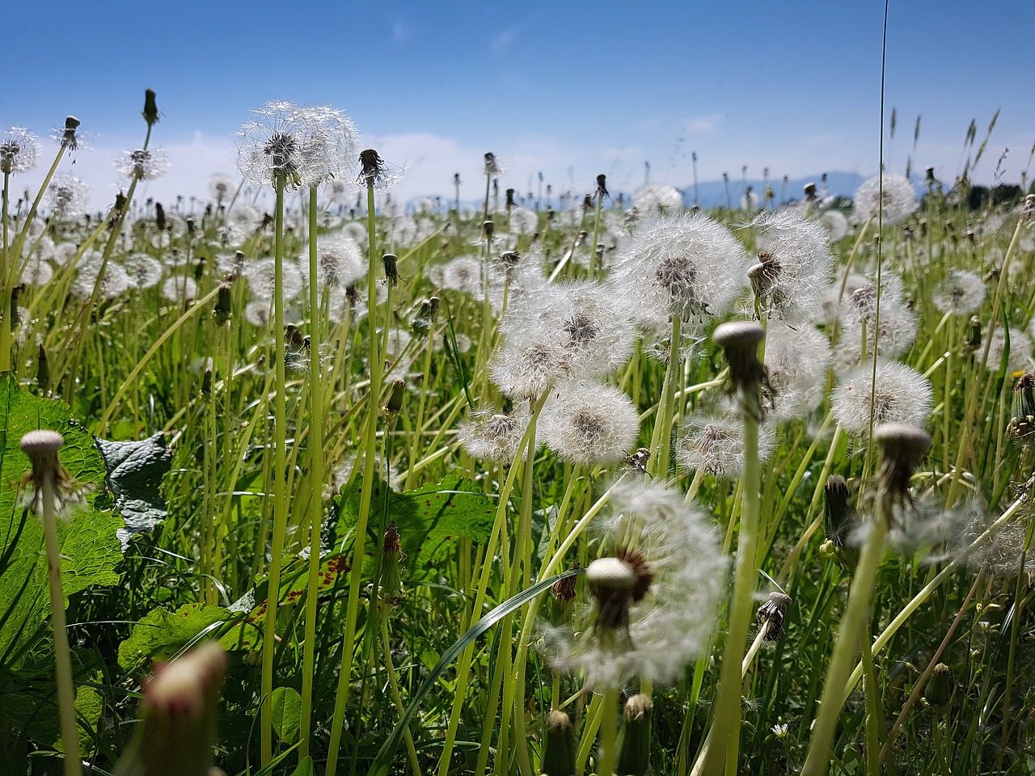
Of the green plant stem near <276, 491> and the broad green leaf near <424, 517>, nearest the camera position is the green plant stem.
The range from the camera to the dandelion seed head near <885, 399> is 0.56 metres.
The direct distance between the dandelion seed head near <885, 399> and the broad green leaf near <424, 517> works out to 0.25 metres.
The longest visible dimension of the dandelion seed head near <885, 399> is 0.05 metres.
